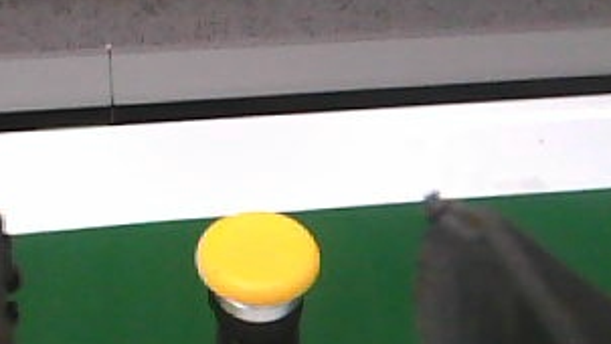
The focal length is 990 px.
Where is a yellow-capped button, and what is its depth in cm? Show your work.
Position in the image: (257, 258)
Opposite edges: (197, 259), (318, 259)
Size in the image = 318 - 197 = 121 px
Real size ≈ 3.8 cm
Distance = focal length · real size / size in the image = 990 · 3.8 / 121 = 31.1 cm
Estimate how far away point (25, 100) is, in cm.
59.7
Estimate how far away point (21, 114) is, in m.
0.604
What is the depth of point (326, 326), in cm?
37.6
